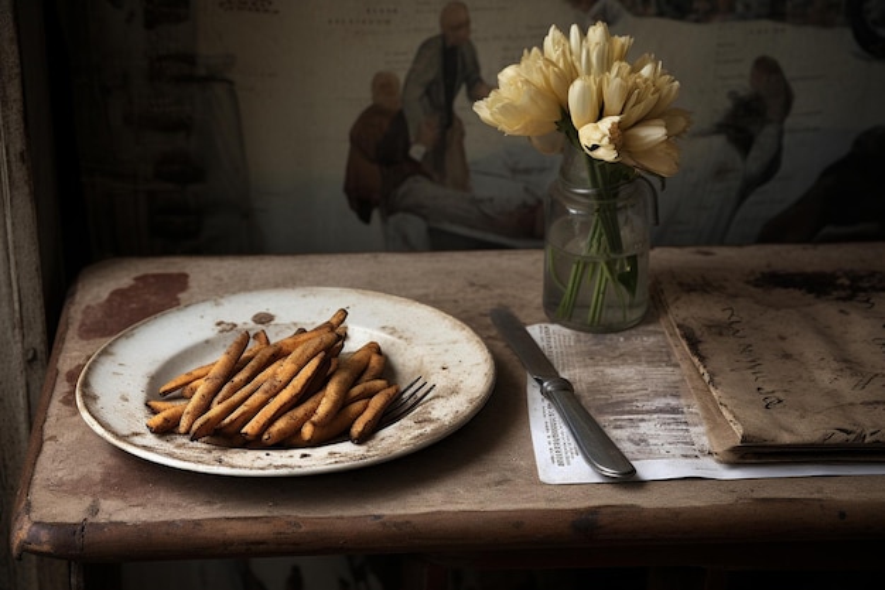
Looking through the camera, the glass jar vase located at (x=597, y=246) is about 118.7 cm away.
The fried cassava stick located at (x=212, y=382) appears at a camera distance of 109.1 cm.
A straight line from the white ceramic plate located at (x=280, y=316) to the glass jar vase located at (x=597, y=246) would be 22.9 cm long.
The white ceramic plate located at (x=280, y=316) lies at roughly 122.0 cm from the camera.
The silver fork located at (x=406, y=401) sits 111.7 cm from the camera.
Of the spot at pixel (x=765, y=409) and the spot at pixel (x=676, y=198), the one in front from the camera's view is the spot at pixel (x=765, y=409).
